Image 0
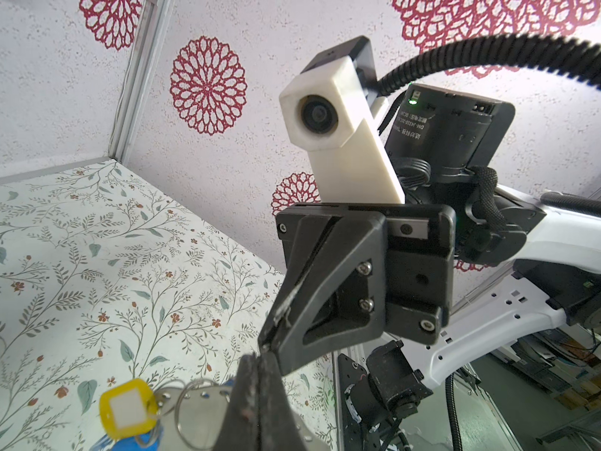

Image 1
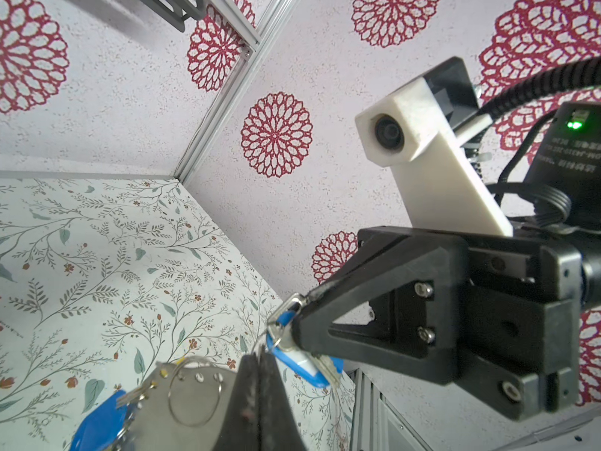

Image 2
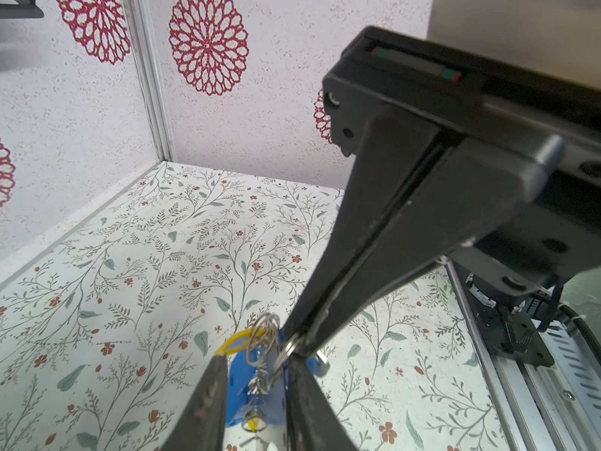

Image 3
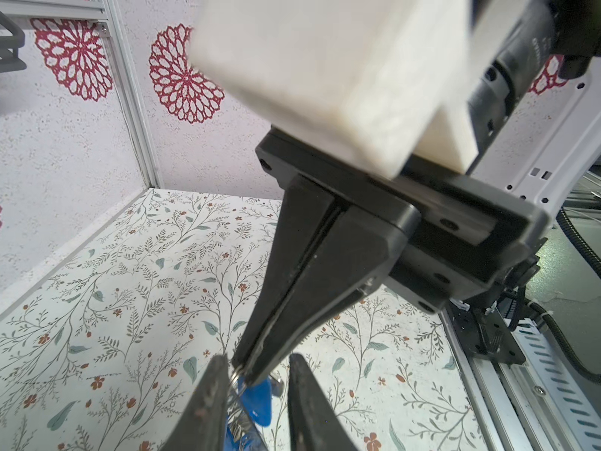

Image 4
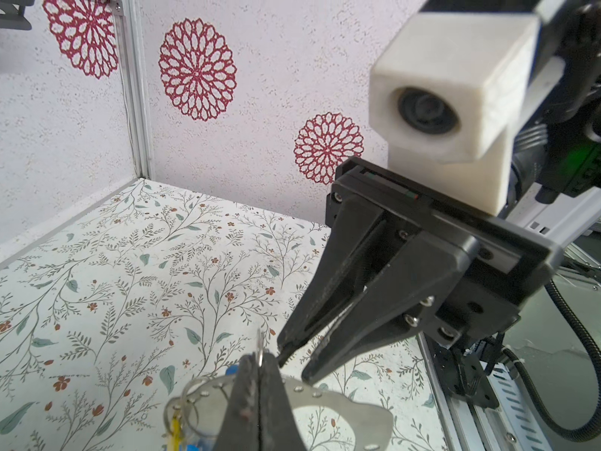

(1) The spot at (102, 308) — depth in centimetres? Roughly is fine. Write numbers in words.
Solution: thirty-five centimetres
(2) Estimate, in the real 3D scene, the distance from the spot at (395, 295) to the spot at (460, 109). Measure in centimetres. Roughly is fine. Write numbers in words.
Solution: seven centimetres
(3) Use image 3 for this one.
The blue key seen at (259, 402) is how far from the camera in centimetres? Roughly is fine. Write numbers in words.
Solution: eleven centimetres
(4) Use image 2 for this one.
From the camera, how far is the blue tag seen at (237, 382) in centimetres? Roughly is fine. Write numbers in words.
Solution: eight centimetres
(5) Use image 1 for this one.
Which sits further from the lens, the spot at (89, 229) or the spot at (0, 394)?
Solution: the spot at (89, 229)
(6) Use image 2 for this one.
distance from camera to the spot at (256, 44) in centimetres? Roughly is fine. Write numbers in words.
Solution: fifty-seven centimetres
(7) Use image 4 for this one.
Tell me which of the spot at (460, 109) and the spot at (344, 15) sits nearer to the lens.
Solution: the spot at (460, 109)
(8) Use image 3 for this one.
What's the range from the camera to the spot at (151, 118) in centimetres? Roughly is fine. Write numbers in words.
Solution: sixty-six centimetres
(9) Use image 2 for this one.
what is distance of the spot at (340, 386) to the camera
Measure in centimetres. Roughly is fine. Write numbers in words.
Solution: thirty-two centimetres
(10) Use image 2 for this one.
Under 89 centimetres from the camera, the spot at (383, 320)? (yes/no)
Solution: yes
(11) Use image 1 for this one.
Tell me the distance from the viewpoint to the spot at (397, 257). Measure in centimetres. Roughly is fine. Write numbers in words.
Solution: fourteen centimetres
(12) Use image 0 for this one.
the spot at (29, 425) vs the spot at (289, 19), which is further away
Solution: the spot at (289, 19)
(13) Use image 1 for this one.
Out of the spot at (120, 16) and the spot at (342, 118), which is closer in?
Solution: the spot at (120, 16)
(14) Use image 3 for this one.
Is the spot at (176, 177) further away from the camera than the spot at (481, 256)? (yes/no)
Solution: yes
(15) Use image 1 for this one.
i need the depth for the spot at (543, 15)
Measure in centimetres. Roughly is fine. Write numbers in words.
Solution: fifty-three centimetres
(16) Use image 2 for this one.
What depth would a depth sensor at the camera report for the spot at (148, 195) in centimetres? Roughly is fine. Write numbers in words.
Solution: fifty-six centimetres
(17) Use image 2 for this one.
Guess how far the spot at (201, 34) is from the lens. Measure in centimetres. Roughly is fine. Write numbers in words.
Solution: fifty-seven centimetres
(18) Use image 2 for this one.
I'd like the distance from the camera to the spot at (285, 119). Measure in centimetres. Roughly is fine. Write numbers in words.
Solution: sixty-six centimetres
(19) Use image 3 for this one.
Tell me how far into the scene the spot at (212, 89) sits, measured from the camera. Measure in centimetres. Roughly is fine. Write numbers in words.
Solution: sixty-one centimetres
